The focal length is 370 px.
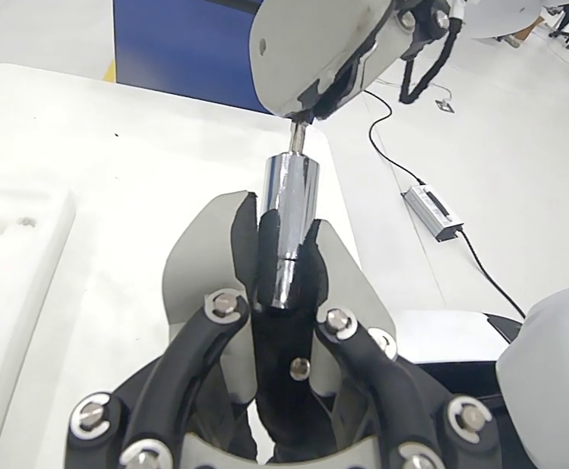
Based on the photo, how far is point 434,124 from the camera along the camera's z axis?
7.422ft

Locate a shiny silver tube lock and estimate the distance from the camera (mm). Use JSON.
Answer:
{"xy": [290, 187], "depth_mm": 122}

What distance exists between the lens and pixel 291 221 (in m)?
0.117

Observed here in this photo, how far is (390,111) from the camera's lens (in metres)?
2.212

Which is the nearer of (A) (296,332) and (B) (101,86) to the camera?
(A) (296,332)

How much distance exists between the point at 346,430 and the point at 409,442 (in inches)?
0.89

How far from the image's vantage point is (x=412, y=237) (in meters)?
1.522

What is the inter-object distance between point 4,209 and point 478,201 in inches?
77.68

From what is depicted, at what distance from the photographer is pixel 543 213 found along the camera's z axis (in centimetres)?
197.2

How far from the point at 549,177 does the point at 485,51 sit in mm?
2165

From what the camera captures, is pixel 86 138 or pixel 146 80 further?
pixel 146 80

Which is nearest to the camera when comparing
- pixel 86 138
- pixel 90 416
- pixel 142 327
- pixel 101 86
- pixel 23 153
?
pixel 90 416

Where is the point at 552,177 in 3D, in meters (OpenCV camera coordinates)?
(1.738, -0.366, 2.286)

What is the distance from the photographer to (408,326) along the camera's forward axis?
805 mm

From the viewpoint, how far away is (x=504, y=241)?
1.701m

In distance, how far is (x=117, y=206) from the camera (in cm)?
45.6

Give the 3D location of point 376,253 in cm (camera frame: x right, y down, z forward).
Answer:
(35.6, 7.2, 141.1)

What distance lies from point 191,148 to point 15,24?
1.795 m

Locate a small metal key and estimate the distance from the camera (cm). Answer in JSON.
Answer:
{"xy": [298, 135], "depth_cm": 12.8}
